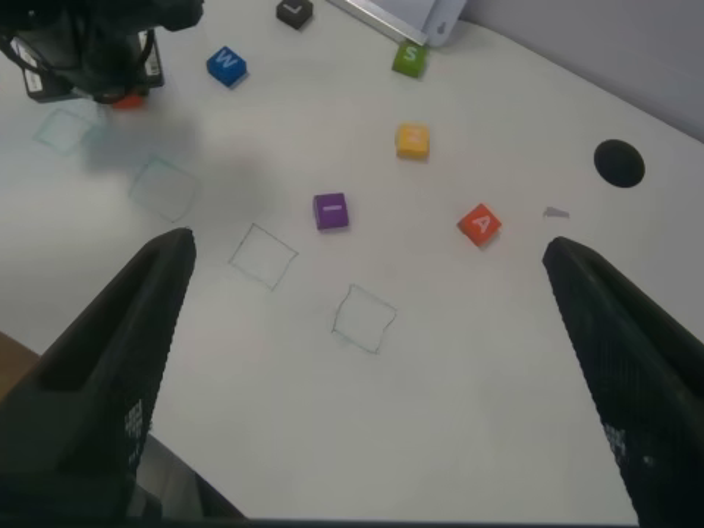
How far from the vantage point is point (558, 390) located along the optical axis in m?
0.451

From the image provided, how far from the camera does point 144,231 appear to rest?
0.438 meters

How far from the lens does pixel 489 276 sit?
1.558ft

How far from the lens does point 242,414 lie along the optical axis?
40.5 centimetres

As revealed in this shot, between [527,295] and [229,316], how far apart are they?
28.8cm

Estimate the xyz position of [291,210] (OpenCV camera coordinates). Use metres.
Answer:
(-0.060, -0.052, 0.465)

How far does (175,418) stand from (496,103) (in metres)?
0.460

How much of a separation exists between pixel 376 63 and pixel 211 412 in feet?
1.309

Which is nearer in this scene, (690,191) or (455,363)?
(455,363)

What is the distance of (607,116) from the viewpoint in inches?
21.72

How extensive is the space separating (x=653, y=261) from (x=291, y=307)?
379 mm

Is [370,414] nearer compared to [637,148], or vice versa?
[370,414]

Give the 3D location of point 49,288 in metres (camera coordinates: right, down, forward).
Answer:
(-0.271, 0.022, 0.411)

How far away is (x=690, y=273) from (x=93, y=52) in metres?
0.588

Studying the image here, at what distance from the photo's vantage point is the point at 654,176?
53.7cm

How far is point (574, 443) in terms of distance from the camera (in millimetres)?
439

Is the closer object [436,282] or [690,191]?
[436,282]

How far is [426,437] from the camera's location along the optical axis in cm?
42.1

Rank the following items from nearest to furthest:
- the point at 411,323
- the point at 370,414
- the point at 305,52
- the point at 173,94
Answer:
the point at 370,414, the point at 411,323, the point at 173,94, the point at 305,52

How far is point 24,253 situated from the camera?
1.367 ft

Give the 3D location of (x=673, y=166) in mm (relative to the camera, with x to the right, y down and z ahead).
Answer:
(360, -109, 545)

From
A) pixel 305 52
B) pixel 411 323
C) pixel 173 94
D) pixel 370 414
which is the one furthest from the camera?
pixel 305 52

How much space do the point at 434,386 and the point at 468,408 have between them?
0.118 ft
